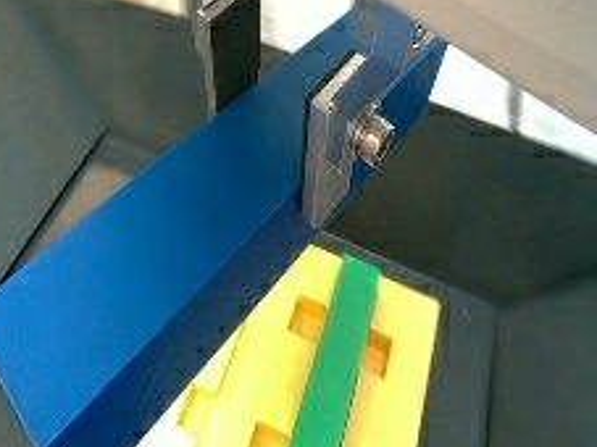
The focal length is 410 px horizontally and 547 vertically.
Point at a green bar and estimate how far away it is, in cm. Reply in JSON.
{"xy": [332, 406], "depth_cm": 33.1}
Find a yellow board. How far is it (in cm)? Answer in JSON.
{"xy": [411, 432], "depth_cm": 34.5}
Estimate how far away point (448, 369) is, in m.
0.426
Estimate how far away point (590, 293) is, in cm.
38.7
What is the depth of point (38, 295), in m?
0.120
